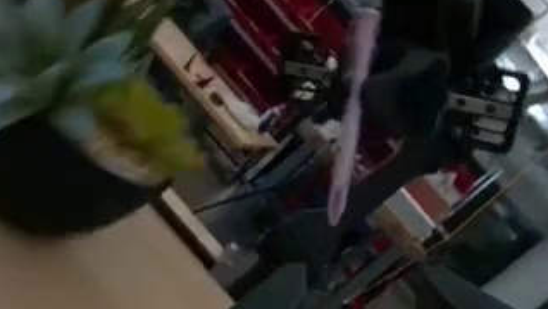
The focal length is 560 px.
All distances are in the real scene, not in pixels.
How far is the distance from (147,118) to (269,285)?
0.175 metres

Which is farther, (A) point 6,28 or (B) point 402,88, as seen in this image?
(B) point 402,88

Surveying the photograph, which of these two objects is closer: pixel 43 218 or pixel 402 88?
pixel 43 218

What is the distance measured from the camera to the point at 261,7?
4.192 metres

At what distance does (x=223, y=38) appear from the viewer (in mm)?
4099

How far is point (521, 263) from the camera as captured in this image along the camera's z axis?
3.949 meters

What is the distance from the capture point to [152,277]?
0.332m

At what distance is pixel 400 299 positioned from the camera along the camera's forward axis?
4.589 meters

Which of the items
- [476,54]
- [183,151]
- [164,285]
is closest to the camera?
[183,151]

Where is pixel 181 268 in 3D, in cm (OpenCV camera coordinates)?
(-6.1, 7.6, 37.5)

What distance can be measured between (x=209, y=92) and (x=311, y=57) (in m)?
1.965

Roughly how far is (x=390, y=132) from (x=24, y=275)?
233 mm

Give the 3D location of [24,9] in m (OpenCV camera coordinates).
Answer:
(-0.088, -0.051, 0.210)

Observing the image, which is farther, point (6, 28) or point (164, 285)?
point (164, 285)

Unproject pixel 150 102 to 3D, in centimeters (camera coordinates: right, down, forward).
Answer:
(-5.6, -2.3, 26.3)

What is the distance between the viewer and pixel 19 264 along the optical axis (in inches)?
9.60

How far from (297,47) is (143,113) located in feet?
0.690

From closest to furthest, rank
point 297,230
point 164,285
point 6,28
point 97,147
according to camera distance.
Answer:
point 6,28, point 97,147, point 164,285, point 297,230

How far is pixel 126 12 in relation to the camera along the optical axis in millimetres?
251

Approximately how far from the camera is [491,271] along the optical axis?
3986mm

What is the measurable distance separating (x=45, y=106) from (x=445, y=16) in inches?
11.69

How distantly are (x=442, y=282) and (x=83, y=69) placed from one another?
15.9 cm

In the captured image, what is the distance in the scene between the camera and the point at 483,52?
430 millimetres
